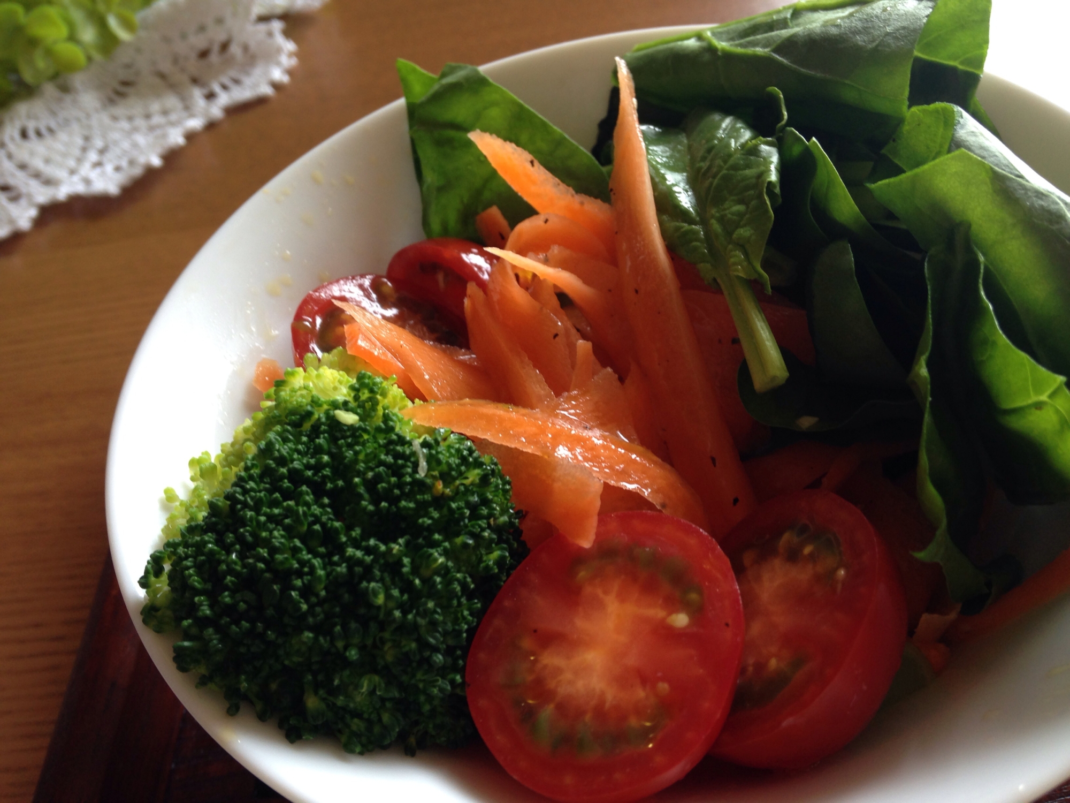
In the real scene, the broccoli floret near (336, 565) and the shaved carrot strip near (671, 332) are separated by 5.1 centimeters, point to point.
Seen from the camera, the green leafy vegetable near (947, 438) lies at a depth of 11.7 centimeters.
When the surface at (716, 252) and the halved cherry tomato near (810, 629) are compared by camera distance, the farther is the surface at (716, 252).
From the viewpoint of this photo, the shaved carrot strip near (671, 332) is 13.0 centimeters away.
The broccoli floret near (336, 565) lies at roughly 10.9 centimeters from the camera.
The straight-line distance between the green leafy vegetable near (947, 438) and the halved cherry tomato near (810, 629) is 2.7 centimeters.
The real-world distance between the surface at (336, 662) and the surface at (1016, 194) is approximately 9.0 centimeters.
